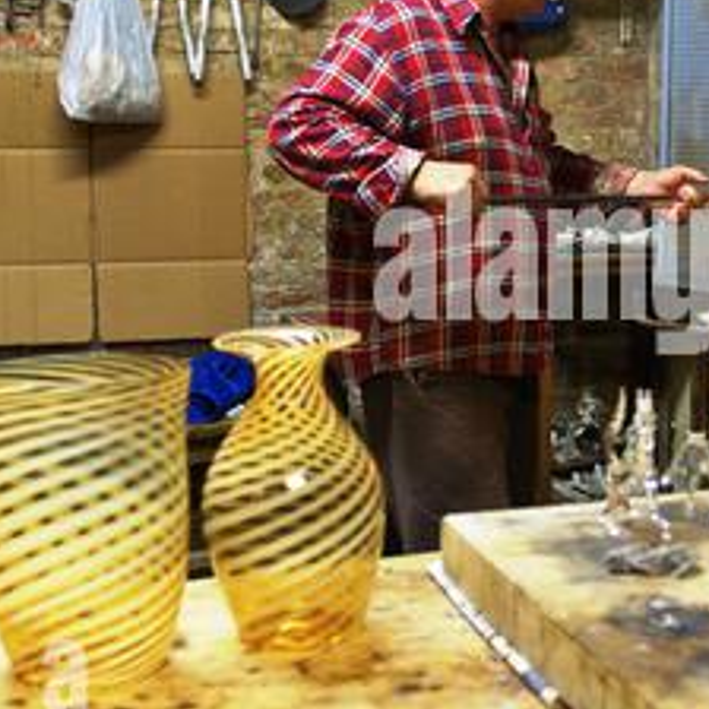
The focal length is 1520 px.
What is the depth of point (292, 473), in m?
1.299
